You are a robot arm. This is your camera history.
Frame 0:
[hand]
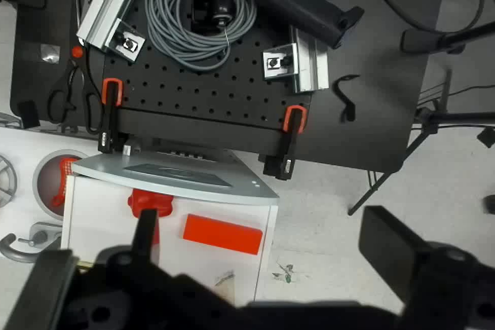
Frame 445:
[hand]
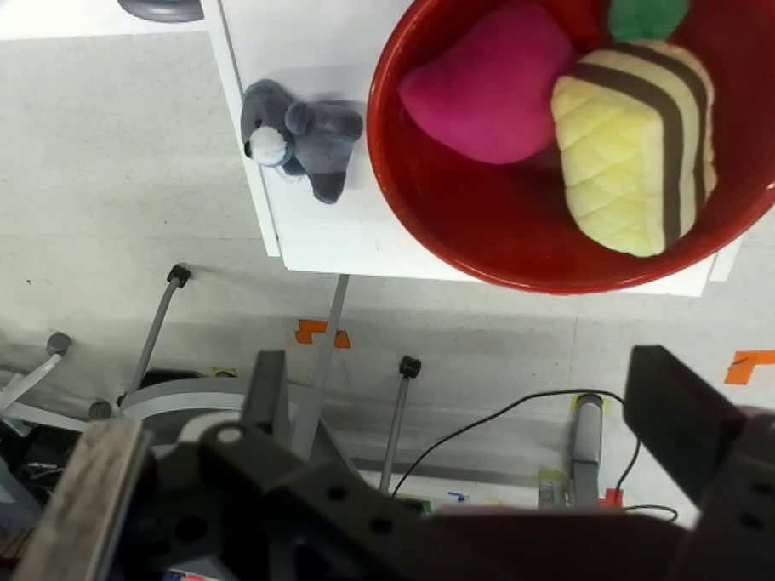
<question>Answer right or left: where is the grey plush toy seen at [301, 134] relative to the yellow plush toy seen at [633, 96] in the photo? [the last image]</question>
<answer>left</answer>
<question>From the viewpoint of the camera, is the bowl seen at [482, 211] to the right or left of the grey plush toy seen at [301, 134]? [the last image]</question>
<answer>right</answer>
